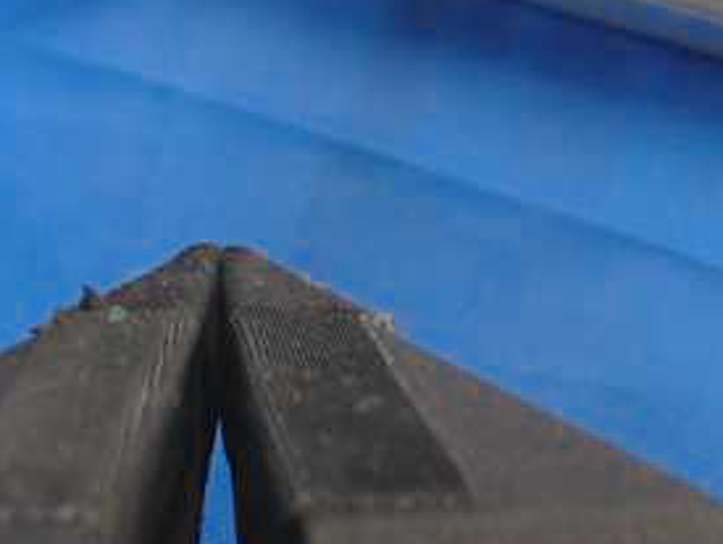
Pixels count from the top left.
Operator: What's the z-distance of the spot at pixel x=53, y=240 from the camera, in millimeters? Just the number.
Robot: 286
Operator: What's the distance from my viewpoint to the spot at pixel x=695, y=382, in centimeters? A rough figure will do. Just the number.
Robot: 28
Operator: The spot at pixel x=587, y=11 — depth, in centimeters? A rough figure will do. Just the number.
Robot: 33
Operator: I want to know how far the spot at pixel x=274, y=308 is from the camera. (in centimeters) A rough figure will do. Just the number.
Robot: 13
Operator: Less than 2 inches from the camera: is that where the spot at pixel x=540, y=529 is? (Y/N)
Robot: N
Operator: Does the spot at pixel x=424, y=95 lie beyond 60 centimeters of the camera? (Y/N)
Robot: N
